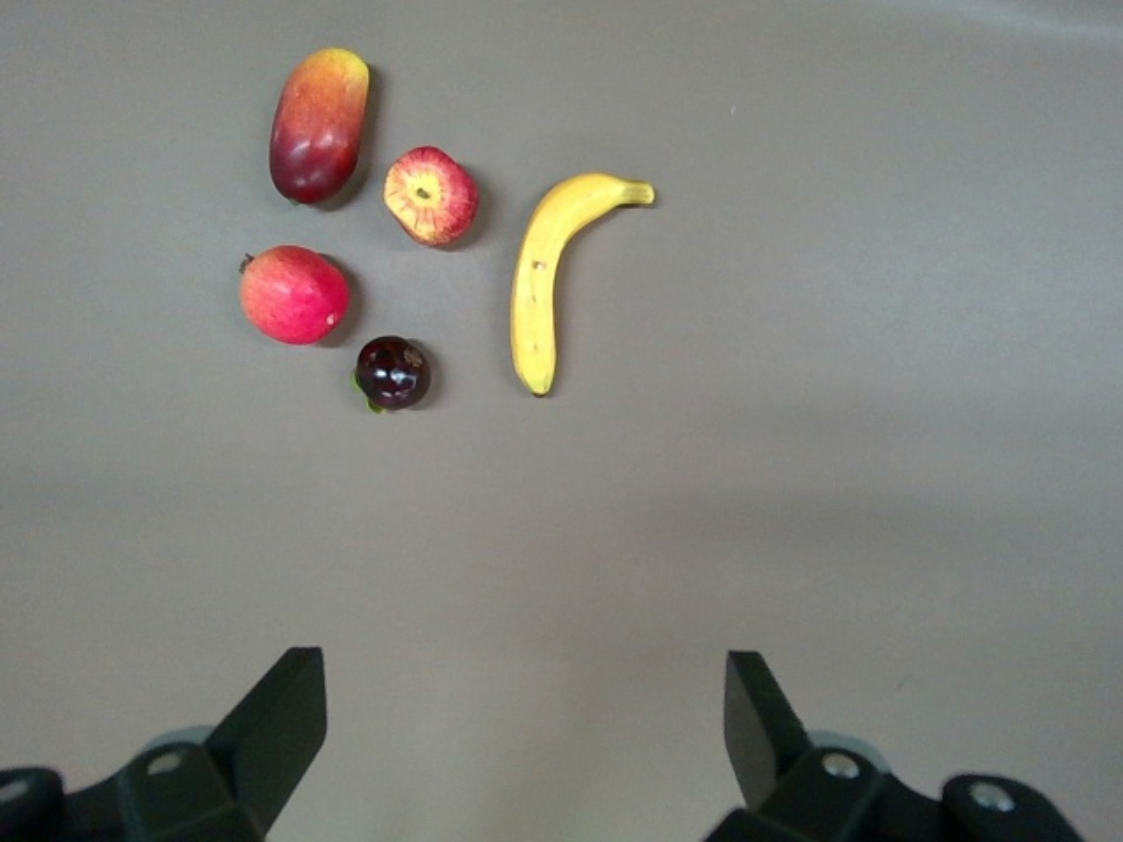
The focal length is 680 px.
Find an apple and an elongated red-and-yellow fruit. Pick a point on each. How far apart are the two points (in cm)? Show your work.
Apple: at (430, 193), depth ≈ 50.7 cm
Elongated red-and-yellow fruit: at (321, 106), depth ≈ 51.0 cm
Offset across the image ≈ 10.8 cm
Depth offset = 51.0 - 50.7 = 0.3 cm
Total distance = √(offset across the image² + depth offset²) = √(10.8² + 0.3²) = 10.8 cm
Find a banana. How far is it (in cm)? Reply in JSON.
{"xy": [579, 200], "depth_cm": 53.2}
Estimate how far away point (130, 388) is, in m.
0.597
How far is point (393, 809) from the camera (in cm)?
65.1
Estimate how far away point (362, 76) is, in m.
0.526
